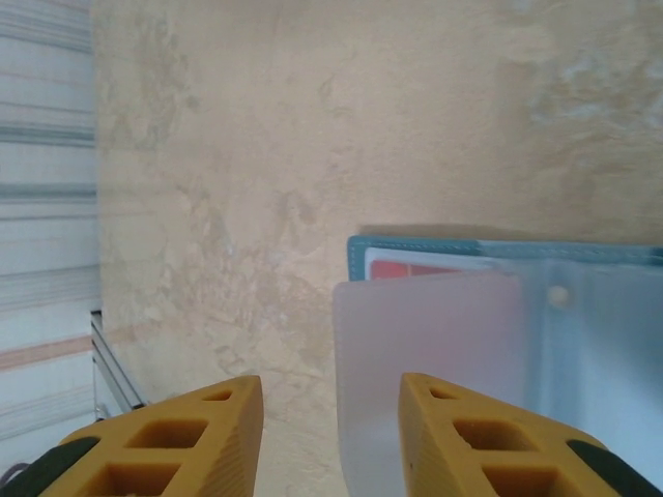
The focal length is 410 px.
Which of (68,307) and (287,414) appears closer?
(287,414)

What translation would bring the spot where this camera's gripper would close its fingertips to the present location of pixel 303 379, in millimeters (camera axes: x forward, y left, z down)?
(119, 14, 36)

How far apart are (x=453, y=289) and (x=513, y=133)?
53 millimetres

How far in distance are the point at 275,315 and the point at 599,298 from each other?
6.28 inches

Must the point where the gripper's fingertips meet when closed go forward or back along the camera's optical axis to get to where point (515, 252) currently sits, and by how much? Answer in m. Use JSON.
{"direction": "forward", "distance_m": 0.026}

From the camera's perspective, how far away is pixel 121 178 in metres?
0.419

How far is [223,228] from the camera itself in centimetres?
26.3

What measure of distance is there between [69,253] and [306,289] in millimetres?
489

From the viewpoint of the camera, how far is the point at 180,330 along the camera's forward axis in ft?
1.099

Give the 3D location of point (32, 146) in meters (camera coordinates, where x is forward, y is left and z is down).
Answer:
(0.496, 0.363, -0.122)

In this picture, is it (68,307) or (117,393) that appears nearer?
(117,393)

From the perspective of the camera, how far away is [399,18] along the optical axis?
0.481ft

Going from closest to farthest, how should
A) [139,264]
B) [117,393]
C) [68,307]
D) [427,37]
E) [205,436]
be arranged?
[205,436] < [427,37] < [139,264] < [117,393] < [68,307]

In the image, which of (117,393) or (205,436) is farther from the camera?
(117,393)

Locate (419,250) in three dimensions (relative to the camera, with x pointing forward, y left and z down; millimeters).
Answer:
(146, -32, 1)

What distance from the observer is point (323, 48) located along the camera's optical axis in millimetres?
177

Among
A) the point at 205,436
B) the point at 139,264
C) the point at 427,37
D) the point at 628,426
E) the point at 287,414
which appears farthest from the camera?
the point at 139,264

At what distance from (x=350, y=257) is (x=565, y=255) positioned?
0.270 feet

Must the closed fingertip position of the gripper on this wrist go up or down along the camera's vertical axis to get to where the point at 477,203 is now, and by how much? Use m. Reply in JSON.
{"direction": "up", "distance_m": 0.048}

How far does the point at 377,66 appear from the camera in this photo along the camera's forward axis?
15.6 centimetres

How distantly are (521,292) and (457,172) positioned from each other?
4.4cm

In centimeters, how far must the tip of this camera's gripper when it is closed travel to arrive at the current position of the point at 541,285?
6.7

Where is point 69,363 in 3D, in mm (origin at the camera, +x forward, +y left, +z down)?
(596, 382, 174)

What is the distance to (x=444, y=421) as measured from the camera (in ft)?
0.227

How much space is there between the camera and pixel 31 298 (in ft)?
1.773

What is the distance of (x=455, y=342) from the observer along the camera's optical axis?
141 mm

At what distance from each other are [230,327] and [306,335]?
3.22 inches
